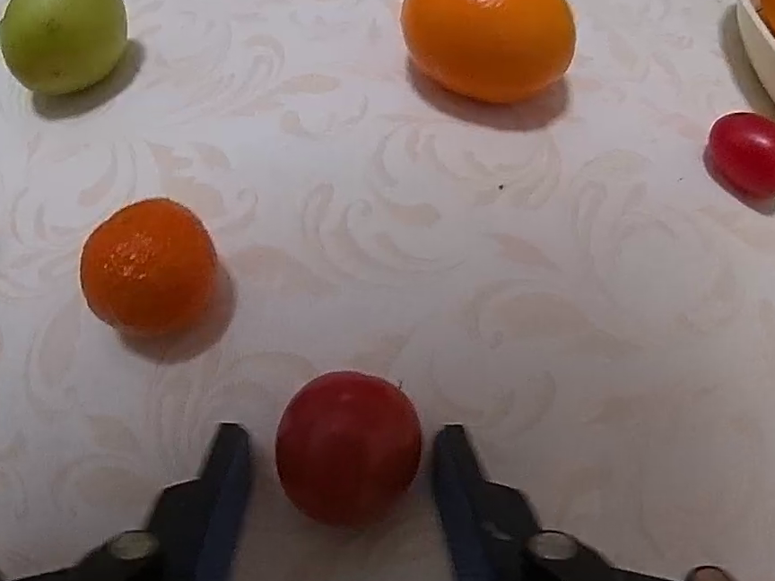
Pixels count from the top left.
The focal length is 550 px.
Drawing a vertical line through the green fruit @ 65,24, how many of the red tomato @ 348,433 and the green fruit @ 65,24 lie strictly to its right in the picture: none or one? One.
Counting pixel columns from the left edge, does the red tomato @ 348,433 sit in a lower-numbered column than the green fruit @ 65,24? No.
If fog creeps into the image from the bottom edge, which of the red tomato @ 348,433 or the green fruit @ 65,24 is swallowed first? The red tomato.
